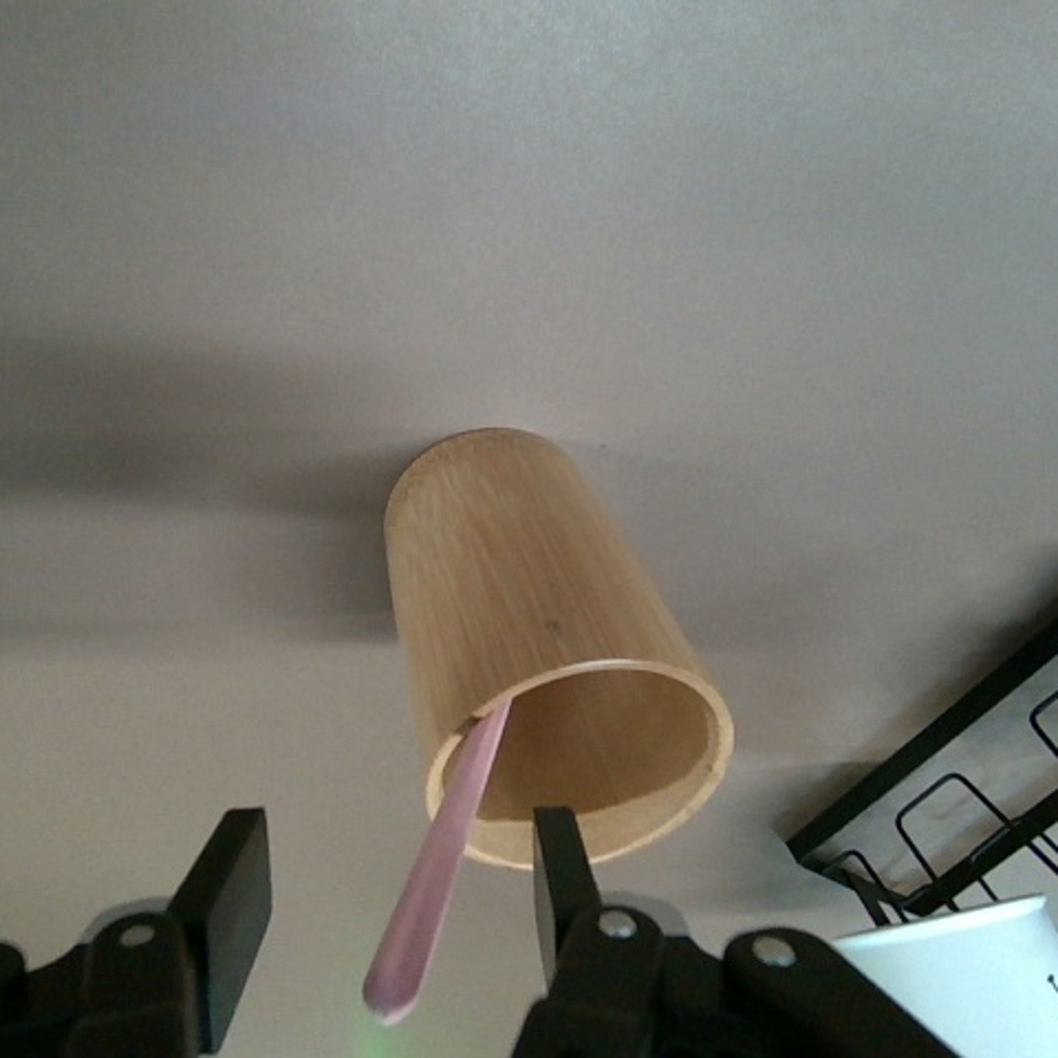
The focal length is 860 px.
A ruler laid along the tan wooden holder cup would read about 14 centimeters.
To fit around the tan wooden holder cup, the fingers should spread 8 centimeters.
The tan wooden holder cup sits 22 centimeters from the camera.
